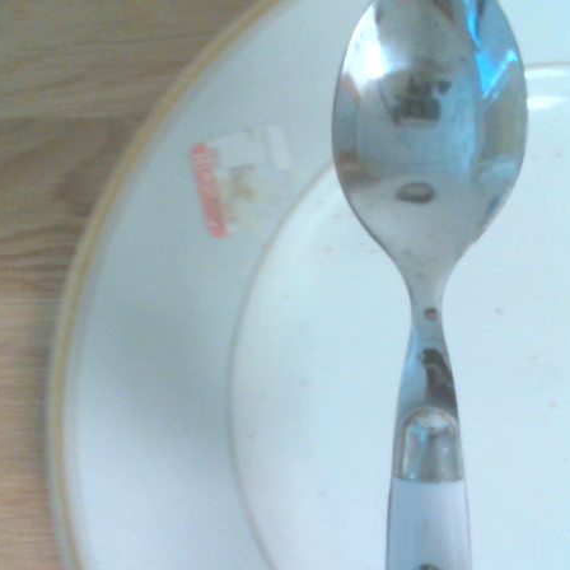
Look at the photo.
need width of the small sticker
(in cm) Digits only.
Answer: 2.8
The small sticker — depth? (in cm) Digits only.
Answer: 22.1
